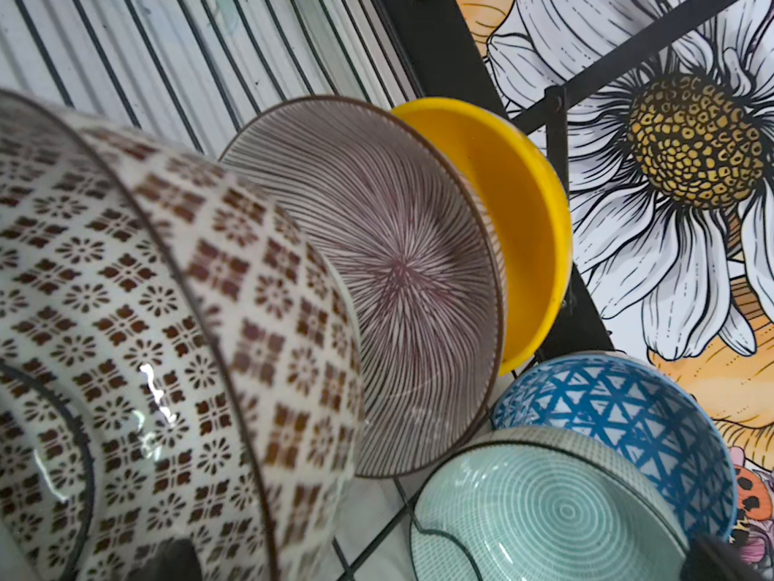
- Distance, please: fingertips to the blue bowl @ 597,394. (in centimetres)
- ~20.0 centimetres
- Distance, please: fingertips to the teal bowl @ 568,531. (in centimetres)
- ~16.0 centimetres
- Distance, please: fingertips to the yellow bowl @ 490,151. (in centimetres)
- ~12.9 centimetres
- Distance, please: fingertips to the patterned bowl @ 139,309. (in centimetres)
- ~10.9 centimetres
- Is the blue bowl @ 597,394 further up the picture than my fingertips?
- yes
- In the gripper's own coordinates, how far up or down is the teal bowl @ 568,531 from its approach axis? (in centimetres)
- down by 11.3 centimetres
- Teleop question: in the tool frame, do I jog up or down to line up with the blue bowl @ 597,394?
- down
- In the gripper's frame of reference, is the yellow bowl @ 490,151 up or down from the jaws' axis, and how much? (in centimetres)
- up by 4.8 centimetres
